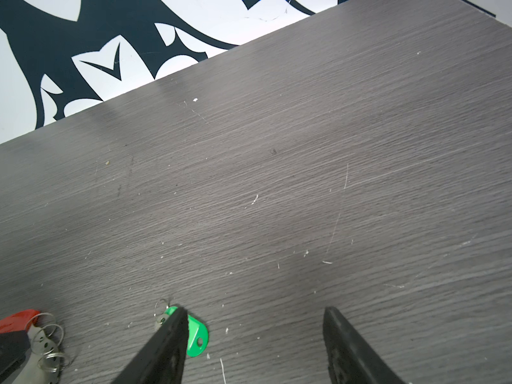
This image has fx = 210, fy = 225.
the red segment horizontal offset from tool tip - Left 247 mm.
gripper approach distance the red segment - 84 mm.
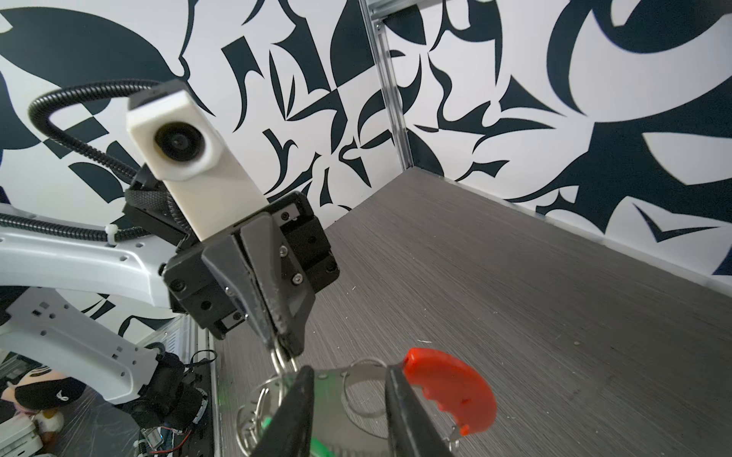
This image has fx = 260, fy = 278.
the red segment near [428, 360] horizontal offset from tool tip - Right 35 mm.
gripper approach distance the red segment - 12 mm.
